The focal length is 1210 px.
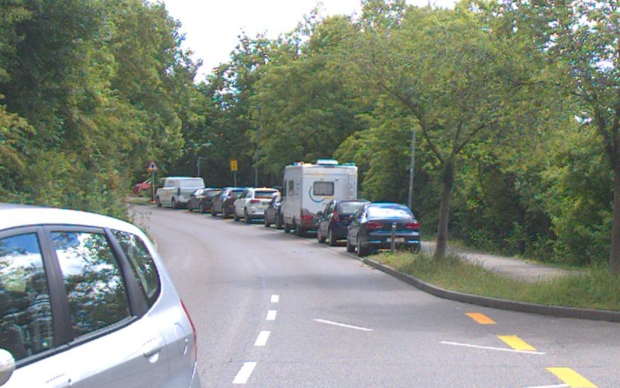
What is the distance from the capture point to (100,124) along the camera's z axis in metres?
27.9

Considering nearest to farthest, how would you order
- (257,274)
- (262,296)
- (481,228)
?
1. (262,296)
2. (257,274)
3. (481,228)

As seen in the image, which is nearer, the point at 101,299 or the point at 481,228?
the point at 101,299

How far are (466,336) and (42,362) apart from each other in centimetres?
1113

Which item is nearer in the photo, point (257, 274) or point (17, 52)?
point (17, 52)

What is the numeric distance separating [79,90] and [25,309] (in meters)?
18.0

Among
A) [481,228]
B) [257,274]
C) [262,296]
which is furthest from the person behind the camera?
[481,228]

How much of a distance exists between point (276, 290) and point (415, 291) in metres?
2.54

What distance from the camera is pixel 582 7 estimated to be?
63.7 ft

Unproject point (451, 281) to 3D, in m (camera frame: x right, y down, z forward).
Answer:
(2.52, 1.47, 21.38)

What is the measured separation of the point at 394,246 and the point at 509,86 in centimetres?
1247

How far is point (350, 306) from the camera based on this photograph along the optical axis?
19.1 meters

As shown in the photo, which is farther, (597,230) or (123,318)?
(597,230)

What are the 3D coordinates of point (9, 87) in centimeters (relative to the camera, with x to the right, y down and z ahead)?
(-522, -178, 2188)

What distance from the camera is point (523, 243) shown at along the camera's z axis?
112ft

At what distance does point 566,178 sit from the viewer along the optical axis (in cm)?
2993

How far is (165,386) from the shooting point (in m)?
5.51

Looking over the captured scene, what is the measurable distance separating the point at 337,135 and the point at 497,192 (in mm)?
31779

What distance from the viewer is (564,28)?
55.4ft

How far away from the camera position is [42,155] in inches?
937

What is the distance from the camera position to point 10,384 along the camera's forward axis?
4.20 meters

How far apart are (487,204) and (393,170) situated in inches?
523

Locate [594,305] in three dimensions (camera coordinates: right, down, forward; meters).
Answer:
(4.20, 1.57, 17.50)
